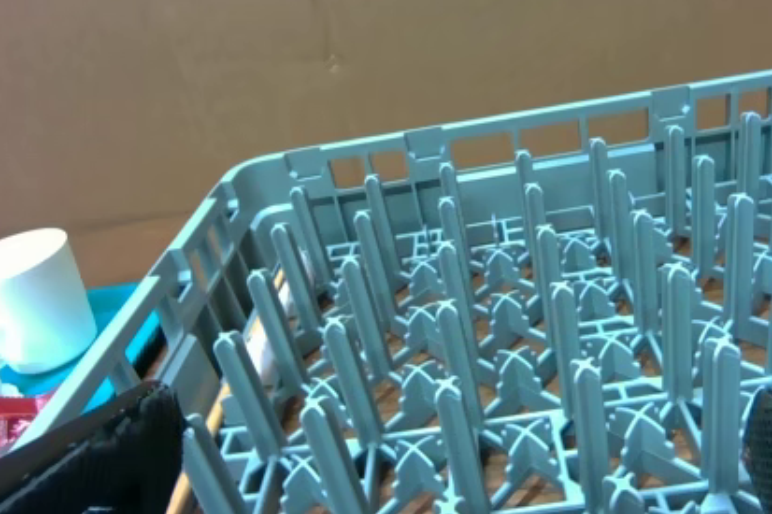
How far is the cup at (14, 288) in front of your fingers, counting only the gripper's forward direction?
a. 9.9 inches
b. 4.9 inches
a.
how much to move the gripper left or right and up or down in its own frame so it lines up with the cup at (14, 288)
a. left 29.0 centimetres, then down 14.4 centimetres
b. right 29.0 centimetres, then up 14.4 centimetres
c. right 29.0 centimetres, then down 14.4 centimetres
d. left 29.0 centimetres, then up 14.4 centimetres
a.
